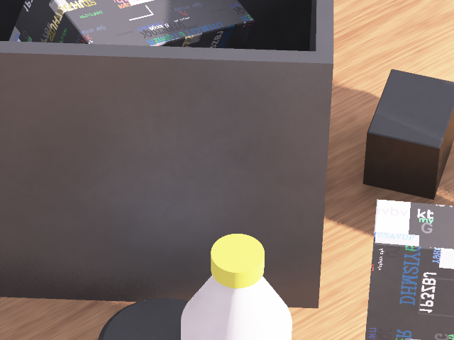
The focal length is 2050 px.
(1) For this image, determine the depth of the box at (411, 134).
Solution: Approx. 1.42 metres.
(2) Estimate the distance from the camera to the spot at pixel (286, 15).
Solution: Approx. 1.44 metres.
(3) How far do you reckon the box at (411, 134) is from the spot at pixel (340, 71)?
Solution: Approx. 0.14 metres.
